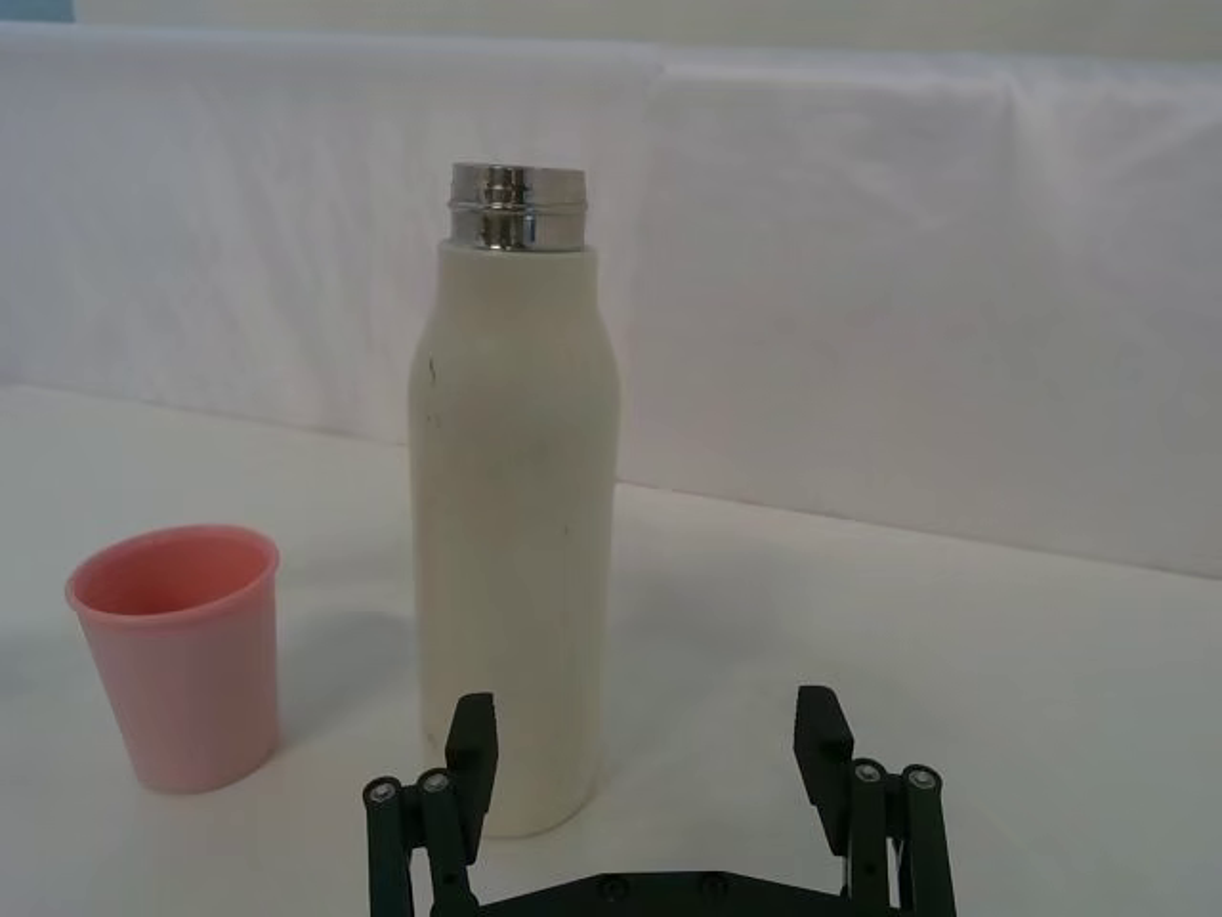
depth from camera for the pink cup -> 25.0 cm
how far away is the thermos from the camera in this shot -> 22.3 cm
